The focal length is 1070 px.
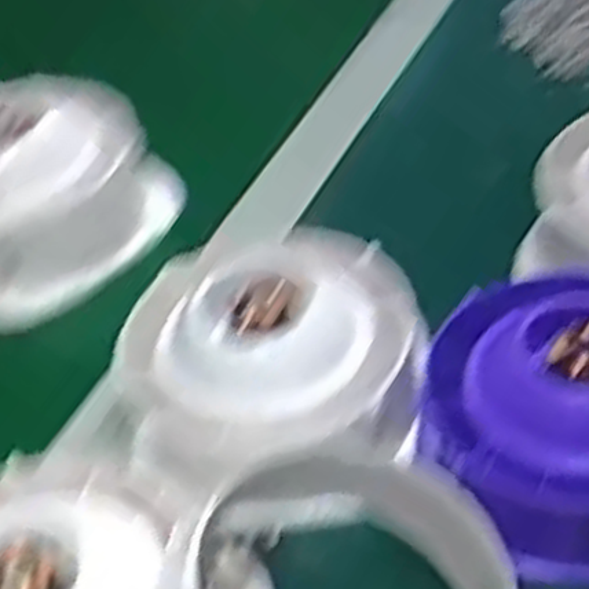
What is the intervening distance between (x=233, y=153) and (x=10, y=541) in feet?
2.204

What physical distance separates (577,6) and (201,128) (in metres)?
0.402

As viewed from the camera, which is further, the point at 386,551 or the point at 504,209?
the point at 504,209

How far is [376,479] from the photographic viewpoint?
39.5 centimetres

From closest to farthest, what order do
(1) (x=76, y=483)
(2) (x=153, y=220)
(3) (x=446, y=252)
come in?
(1) (x=76, y=483) < (2) (x=153, y=220) < (3) (x=446, y=252)

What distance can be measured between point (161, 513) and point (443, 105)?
44.1 cm

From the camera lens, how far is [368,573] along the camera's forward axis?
0.436 metres

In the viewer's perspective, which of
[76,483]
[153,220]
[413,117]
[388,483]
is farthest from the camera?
[413,117]

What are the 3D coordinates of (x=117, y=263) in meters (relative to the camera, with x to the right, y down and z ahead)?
(-0.098, -0.016, 0.629)

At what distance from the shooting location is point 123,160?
2.062 ft

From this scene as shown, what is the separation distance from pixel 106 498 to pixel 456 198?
0.482 meters

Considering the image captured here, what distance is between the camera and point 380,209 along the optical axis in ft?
2.887

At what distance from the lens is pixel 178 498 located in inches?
16.60

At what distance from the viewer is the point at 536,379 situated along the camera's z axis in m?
0.407

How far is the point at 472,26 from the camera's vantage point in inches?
27.91

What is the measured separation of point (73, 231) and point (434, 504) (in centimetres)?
30.0

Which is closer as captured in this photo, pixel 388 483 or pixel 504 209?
pixel 388 483

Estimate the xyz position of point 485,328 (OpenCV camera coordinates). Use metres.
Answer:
(0.081, 0.014, 0.450)

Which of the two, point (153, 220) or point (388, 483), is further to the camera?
point (153, 220)

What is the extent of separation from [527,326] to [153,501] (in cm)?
16.5

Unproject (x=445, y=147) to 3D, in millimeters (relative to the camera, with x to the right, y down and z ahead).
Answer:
(112, -107, 800)

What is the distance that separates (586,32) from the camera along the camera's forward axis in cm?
68.9

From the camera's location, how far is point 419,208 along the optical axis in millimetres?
861
